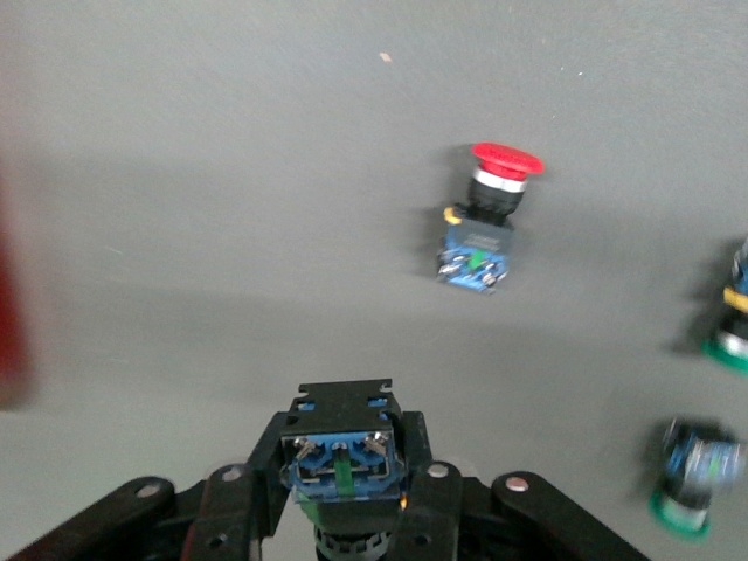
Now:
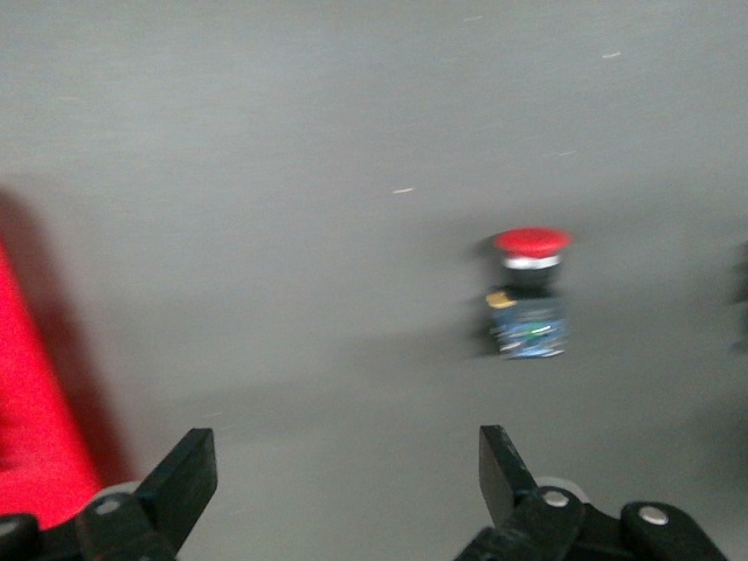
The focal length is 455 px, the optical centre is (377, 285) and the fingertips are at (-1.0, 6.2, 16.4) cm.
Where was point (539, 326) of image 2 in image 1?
[483, 256]
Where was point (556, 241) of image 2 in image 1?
[528, 164]
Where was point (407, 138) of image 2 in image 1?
out of view
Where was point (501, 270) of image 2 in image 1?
[467, 185]
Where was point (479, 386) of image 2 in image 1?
[406, 305]
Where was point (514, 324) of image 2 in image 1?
[461, 245]
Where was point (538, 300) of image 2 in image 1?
[490, 227]
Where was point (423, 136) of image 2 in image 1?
out of view
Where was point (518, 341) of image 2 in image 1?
[458, 265]
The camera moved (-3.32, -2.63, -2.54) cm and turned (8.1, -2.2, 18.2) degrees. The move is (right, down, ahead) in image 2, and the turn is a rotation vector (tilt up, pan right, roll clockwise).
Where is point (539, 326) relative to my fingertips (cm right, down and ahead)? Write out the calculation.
In image 1: (483, 256)
Lens distortion: small
Corrected for the turn = (483, 256) rotated by (-8.1, 2.2, -18.2) degrees = (497, 285)
Shift in x = 497 - 539 = -42 px
Pixels from centre = 497 - 377 = 120 px
Depth = (focal length × move right - pixels from centre × move ahead) / shift = (455 × (-3.32) - 120 × (-2.54)) / (-42) = (-1510.6 - (-304.8)) / (-42) = -1205.8 / (-42) = 28.7 cm
Right of the camera = (x - centre x) × depth / focal length = (539 - 377) × 28.7 / 455 = 10.2 cm
Down from the camera = (y - centre y) × depth / focal length = (326 - 285) × 28.7 / 455 = 2.6 cm
From the fingertips = (right, down, depth) - fingertips = (10.2, 2.6, 28.7) - (-1.0, 6.2, 16.4) = (11.2, -3.6, 12.3) cm
Would closing now pinch that exact spot? no
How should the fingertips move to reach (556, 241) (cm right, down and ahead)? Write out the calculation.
In image 1: (528, 164)
Lens distortion: small
Corrected for the turn = (528, 164) rotated by (-8.1, 2.2, -18.2) degrees = (507, 186)
Shift in y = 186 - 241 = -55 px
Pixels from centre = 186 - 285 = -99 px
Depth = (focal length × move down - pixels from centre × move ahead) / shift = (455 × (-2.63) - (-99) × (-2.54)) / (-55) = (-1196.65 - 251.46) / (-55) = -1448.11 / (-55) = 26.3 cm
Right of the camera = (x - centre x) × depth / focal length = (556 - 377) × 26.3 / 455 = 10.3 cm
Down from the camera = (y - centre y) × depth / focal length = (241 - 285) × 26.3 / 455 = -2.5 cm
From the fingertips = (right, down, depth) - fingertips = (10.3, -2.5, 26.3) - (-1.0, 6.2, 16.4) = (11.3, -8.7, 9.9) cm
Would closing now pinch that exact spot? no
